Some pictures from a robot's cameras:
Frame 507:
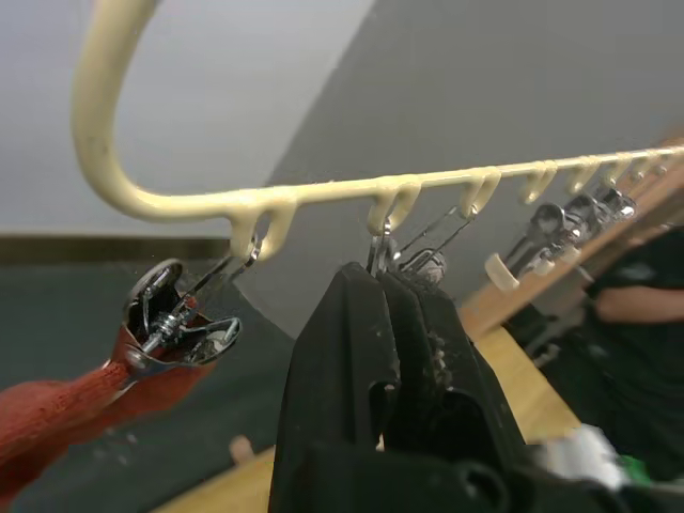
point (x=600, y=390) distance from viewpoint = 84.0 cm
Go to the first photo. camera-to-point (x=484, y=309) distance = 66.2 cm
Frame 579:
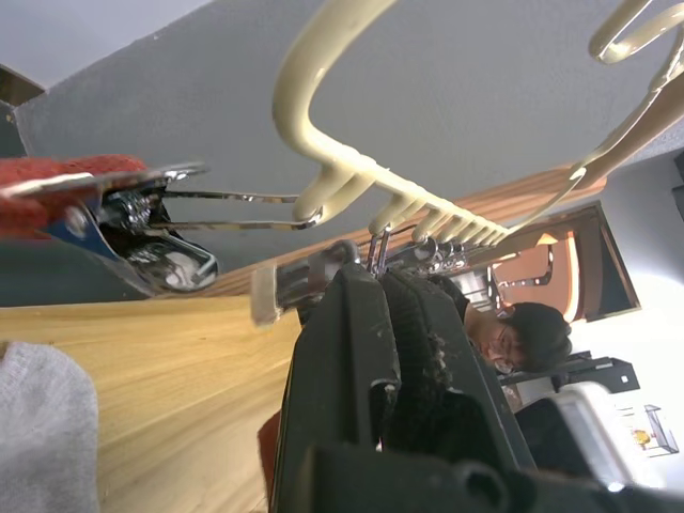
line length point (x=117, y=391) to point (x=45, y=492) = 7.6 cm
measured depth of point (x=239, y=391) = 41.7 cm
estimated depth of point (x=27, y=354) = 24.6 cm
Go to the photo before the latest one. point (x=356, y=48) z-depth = 97.9 cm
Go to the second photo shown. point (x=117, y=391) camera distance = 29.9 cm
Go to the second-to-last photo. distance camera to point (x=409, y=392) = 6.8 cm
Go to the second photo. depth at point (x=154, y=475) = 29.3 cm
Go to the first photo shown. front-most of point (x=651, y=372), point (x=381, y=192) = point (x=381, y=192)
